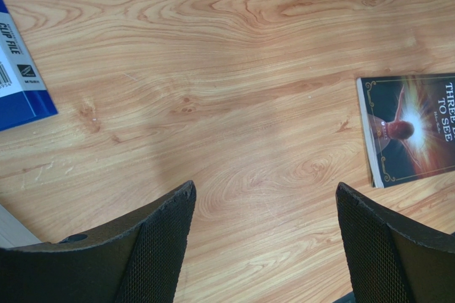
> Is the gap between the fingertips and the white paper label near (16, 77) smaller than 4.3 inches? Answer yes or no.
No.
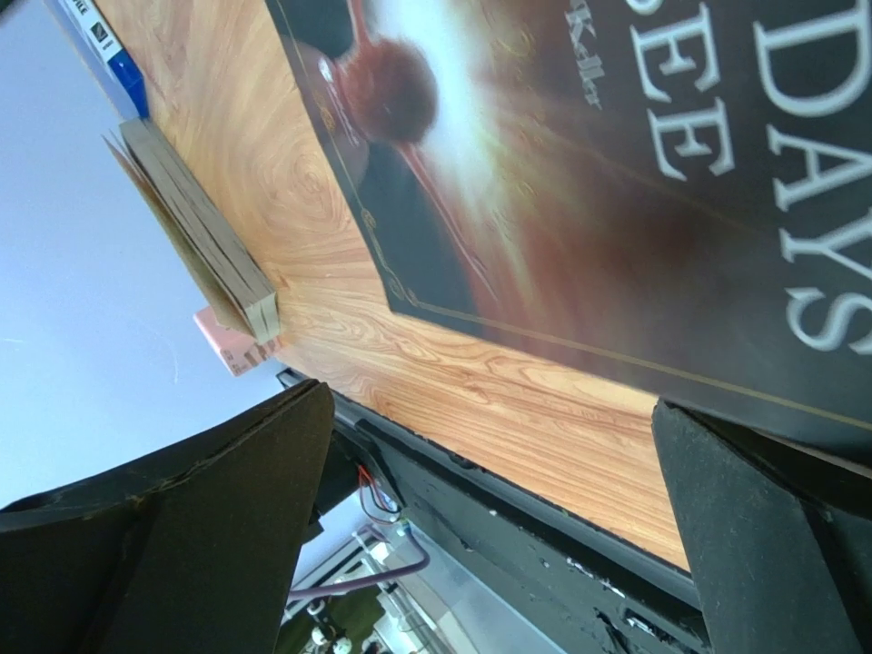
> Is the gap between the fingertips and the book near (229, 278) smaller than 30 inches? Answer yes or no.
Yes.
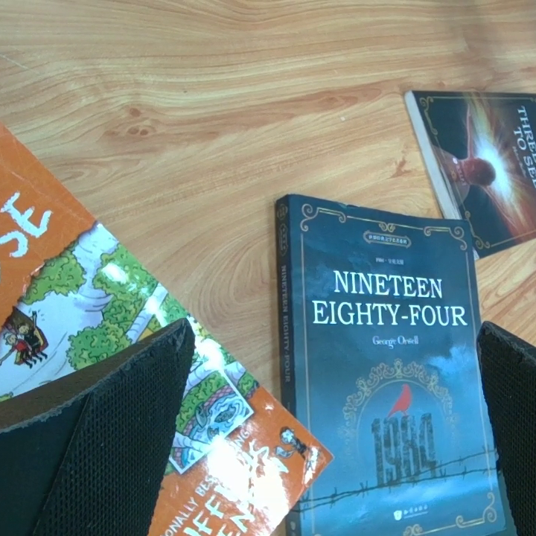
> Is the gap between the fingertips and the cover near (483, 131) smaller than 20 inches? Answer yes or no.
Yes.
